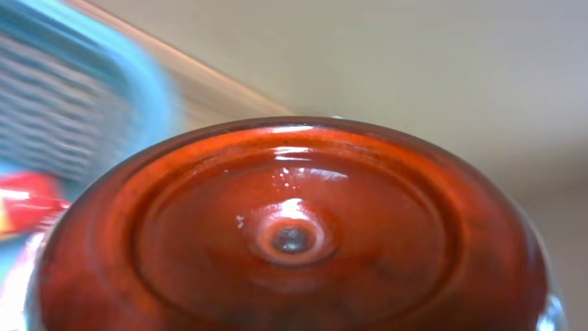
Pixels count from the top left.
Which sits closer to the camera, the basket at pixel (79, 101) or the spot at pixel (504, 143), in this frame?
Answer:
basket at pixel (79, 101)
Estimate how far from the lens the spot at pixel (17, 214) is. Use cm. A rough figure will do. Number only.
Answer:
34
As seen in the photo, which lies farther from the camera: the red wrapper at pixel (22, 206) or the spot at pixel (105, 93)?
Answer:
red wrapper at pixel (22, 206)
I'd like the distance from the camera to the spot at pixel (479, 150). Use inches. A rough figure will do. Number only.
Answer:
29
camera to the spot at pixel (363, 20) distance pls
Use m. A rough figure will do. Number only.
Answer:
0.50
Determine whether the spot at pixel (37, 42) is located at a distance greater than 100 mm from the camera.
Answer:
yes
